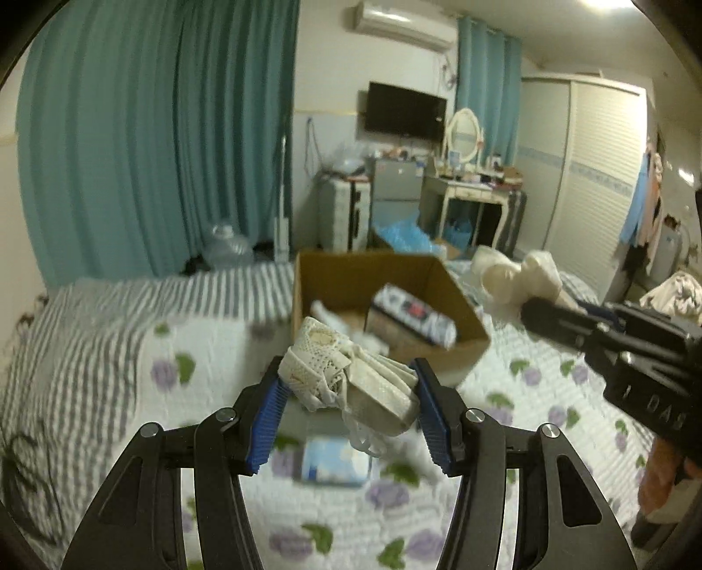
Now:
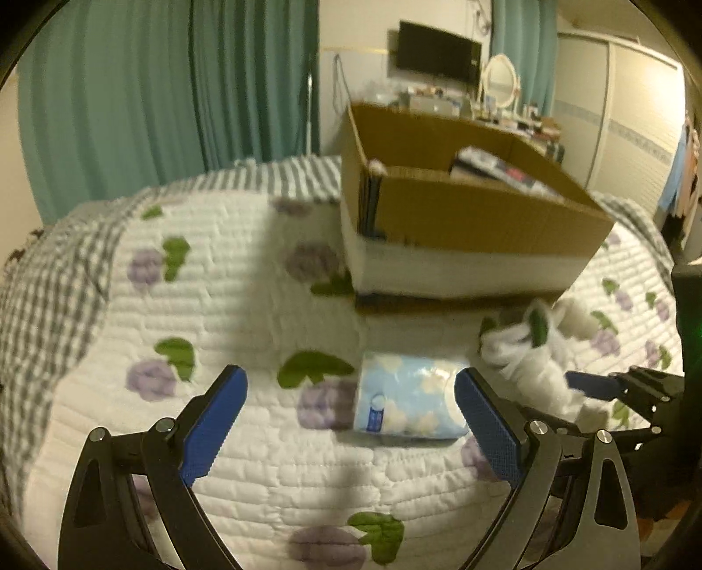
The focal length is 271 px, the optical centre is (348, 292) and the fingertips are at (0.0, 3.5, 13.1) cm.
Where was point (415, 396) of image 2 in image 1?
[336, 461]
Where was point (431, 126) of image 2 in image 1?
[360, 264]
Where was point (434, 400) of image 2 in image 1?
[346, 464]
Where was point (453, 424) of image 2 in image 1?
[357, 477]
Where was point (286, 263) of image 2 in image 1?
[260, 373]
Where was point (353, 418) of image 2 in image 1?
[301, 471]
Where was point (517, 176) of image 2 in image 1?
[416, 313]
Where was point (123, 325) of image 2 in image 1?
[153, 410]
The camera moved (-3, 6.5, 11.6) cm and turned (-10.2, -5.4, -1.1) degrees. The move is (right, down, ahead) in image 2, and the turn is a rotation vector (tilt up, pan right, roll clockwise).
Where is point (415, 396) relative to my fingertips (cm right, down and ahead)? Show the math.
Match in image 1: (336, 461)
Lens distortion: too large to triangulate
Estimated depth ≈ 13.9 cm
Right of the camera ≈ 3.7 cm
Down from the camera ≈ 5.8 cm
From the fingertips = (right, down, depth) - fingertips = (3.7, 5.8, 13.9) - (0.0, 3.5, 13.1) = (3.7, 2.3, 0.8) cm
Between the fingers? no
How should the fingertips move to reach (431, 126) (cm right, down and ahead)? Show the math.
Match in image 1: (360, 264)
Lens distortion: too large to triangulate
Estimated depth ≈ 23.0 cm
Right of the camera ≈ 8.5 cm
Down from the camera ≈ -17.1 cm
From the fingertips = (right, down, depth) - fingertips = (8.5, -17.1, 23.0) - (0.0, 3.5, 13.1) = (8.5, -20.6, 9.9) cm
Between the fingers? no
